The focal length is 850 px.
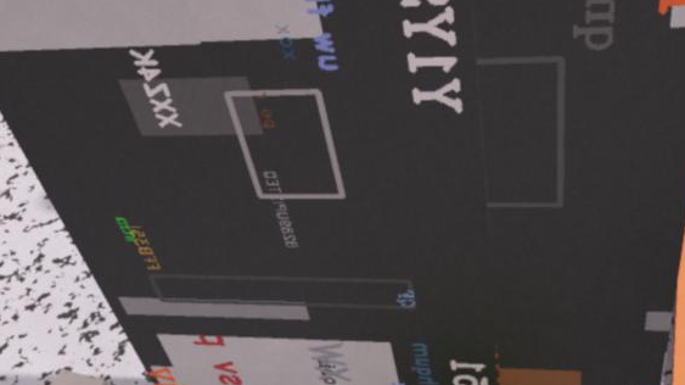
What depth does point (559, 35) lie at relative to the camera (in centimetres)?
20.9

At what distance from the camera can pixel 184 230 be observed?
288 millimetres

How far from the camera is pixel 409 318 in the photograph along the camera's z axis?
0.30 meters

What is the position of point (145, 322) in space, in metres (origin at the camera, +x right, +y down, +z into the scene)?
(-0.076, 0.050, 0.330)

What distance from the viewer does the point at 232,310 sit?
31.5 cm

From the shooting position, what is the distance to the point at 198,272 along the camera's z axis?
303 mm

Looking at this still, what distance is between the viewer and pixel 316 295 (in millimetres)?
300

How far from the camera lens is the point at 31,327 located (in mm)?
505

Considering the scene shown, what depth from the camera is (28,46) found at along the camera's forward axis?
0.24 m

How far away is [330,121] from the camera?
0.796 ft
